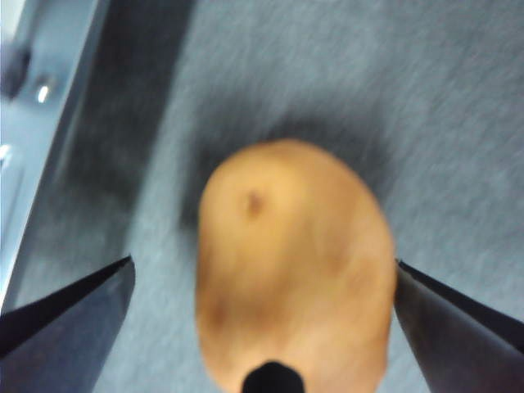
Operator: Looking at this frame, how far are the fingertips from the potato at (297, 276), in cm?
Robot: 3.8
